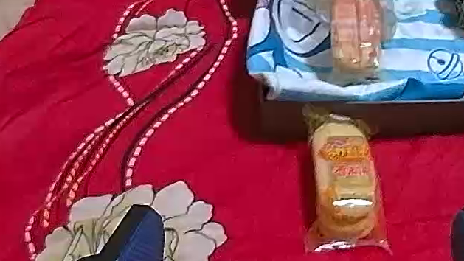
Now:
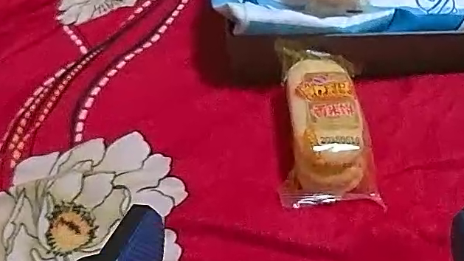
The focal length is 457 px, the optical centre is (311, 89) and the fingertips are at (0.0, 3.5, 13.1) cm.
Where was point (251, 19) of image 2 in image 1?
[283, 87]
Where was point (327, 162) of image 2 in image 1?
[345, 215]
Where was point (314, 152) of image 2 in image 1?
[334, 206]
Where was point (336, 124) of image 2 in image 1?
[353, 183]
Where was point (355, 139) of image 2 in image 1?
[368, 196]
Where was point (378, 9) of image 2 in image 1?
[393, 75]
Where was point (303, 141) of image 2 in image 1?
[325, 197]
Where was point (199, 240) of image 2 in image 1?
out of view
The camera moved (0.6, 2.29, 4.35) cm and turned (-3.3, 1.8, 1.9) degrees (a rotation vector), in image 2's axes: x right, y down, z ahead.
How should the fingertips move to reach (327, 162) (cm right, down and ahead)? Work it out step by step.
In image 1: (345, 215)
Lens distortion: too large to triangulate
Depth by eye ≈ 22.1 cm
Right of the camera = (x - centre x) · depth / focal length = (327 - 311) · 22.1 / 457 = 0.8 cm
Down from the camera = (y - centre y) · depth / focal length = (162 - 89) · 22.1 / 457 = 3.5 cm
Offset = (right, down, depth) - fingertips = (0.8, 3.5, 22.1) - (0.0, 3.5, 13.1) = (0.8, 0.0, 9.0) cm
Is that point where the fingertips would close? no
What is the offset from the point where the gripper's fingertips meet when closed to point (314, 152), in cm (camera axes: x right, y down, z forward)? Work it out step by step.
In image 1: (334, 206)
Lens distortion: too large to triangulate
Depth by eye ≈ 22.2 cm
Right of the camera = (x - centre x) · depth / focal length = (314 - 311) · 22.2 / 457 = 0.1 cm
Down from the camera = (y - centre y) · depth / focal length = (152 - 89) · 22.2 / 457 = 3.1 cm
Offset = (right, down, depth) - fingertips = (0.1, 3.1, 22.2) - (0.0, 3.5, 13.1) = (0.1, -0.4, 9.1) cm
Is that point where the fingertips would close? no
